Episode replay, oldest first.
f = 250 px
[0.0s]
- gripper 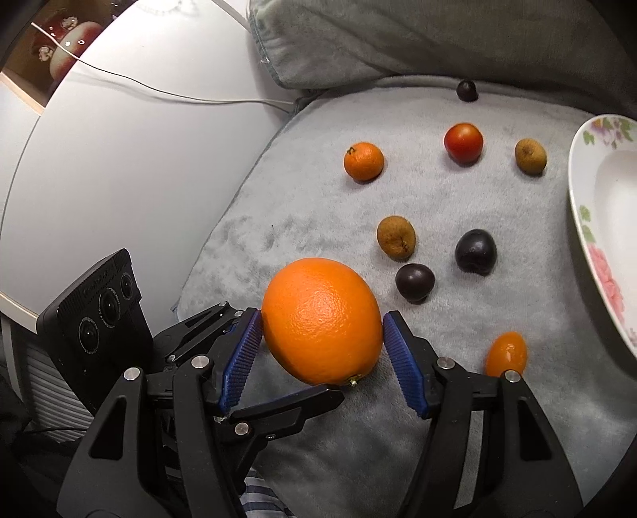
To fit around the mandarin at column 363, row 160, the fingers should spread 36 millimeters.
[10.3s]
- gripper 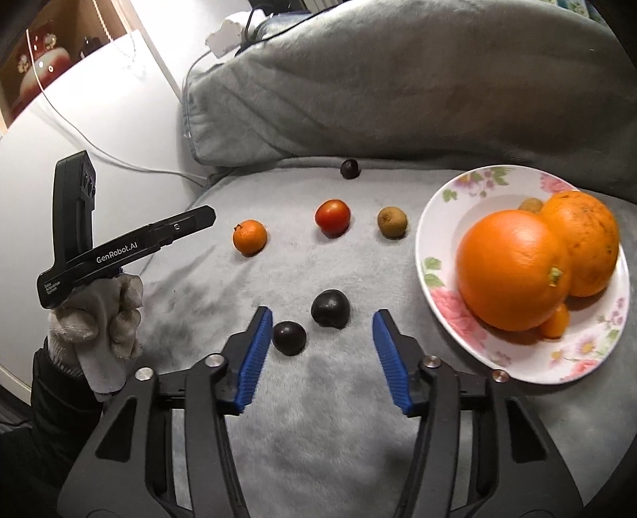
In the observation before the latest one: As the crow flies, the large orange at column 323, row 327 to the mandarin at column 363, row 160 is 151 millimeters.
